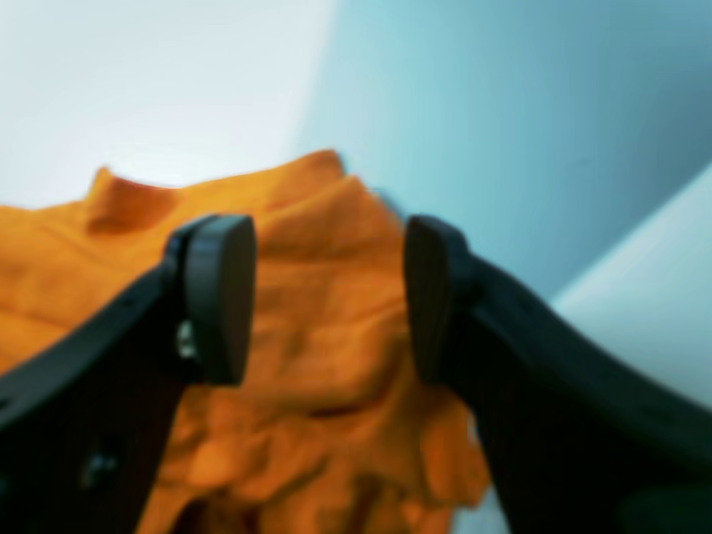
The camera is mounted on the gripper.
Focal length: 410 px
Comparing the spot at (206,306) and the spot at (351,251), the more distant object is the spot at (351,251).
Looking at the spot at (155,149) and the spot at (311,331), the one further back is the spot at (155,149).
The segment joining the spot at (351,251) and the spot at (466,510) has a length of 11.4 centimeters.
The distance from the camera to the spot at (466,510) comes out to 16.2 centimeters.
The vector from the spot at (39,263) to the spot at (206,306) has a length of 15.9 centimeters.
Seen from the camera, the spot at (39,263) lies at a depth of 18.5 centimeters.
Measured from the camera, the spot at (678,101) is 17.7 centimeters away.
